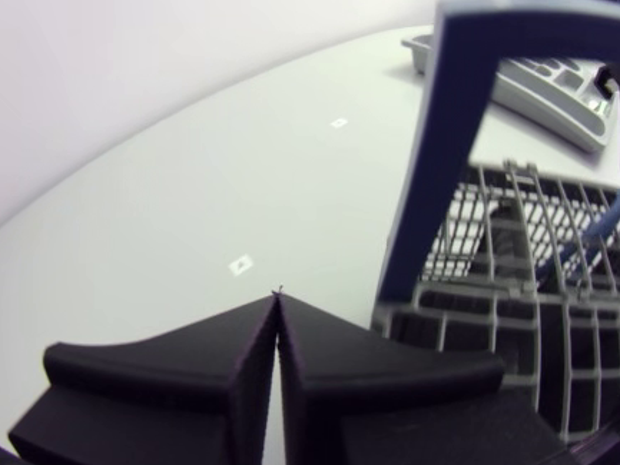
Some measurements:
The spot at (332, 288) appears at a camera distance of 0.248 metres.
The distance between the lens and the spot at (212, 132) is 0.435 metres.
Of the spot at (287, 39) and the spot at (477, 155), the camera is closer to the spot at (477, 155).
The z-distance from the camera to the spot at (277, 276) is 0.262 metres.
